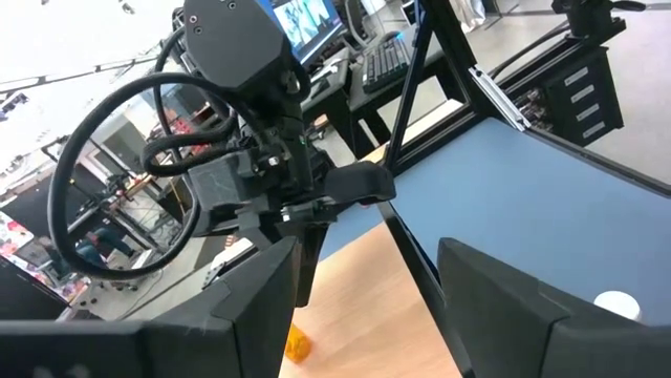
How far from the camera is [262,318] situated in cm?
7.1

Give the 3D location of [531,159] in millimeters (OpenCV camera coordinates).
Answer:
(291, -50, 510)

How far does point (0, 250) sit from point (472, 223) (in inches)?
194.84

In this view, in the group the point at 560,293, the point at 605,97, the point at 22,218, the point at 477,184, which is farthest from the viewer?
the point at 22,218

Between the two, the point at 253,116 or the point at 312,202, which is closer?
the point at 253,116

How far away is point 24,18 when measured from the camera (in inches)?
141.93

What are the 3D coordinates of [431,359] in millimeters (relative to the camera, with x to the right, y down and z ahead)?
(56, 101, 204)

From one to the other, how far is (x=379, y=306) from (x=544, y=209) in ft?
0.951

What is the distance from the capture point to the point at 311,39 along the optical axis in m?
1.127

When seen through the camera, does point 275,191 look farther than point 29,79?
No

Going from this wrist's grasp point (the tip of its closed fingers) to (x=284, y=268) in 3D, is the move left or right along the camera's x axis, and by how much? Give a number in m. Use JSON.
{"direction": "left", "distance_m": 0.024}

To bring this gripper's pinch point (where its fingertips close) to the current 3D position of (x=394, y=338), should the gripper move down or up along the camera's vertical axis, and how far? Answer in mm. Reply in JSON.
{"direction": "down", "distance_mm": 80}

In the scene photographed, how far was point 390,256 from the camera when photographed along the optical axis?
297 mm

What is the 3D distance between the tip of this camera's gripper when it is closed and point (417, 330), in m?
0.143

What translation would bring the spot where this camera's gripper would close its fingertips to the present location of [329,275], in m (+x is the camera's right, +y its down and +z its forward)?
(-0.019, 0.061, 0.218)

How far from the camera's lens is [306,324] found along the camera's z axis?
29.2 centimetres

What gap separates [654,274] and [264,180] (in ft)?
1.147

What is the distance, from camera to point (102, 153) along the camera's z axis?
13.591ft

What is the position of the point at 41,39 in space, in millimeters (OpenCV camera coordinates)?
(-3291, -1689, 3723)

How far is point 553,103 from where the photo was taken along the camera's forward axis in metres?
0.660

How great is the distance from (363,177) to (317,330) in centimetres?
13.5

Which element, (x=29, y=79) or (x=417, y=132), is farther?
(x=29, y=79)

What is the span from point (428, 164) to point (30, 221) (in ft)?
14.530

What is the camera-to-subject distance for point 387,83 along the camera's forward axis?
3.306ft

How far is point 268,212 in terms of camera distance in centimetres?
27.4

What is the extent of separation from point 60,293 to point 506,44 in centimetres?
550.8

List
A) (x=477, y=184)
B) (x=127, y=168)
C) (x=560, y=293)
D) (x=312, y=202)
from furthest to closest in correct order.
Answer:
(x=127, y=168) > (x=477, y=184) > (x=312, y=202) > (x=560, y=293)
